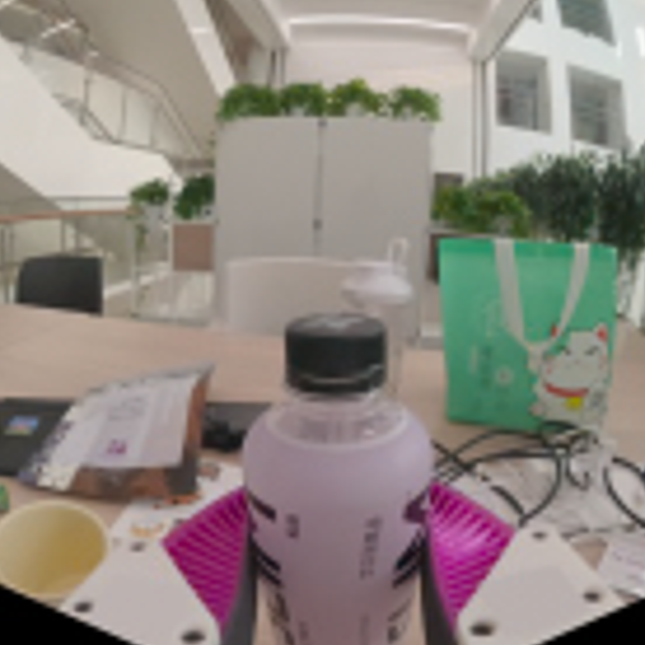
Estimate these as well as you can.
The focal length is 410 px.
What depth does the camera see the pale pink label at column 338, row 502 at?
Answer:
88 millimeters
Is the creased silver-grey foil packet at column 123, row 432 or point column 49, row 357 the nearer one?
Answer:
the creased silver-grey foil packet at column 123, row 432
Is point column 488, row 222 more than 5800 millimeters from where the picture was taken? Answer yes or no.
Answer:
no
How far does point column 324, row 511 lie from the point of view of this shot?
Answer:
88 millimeters
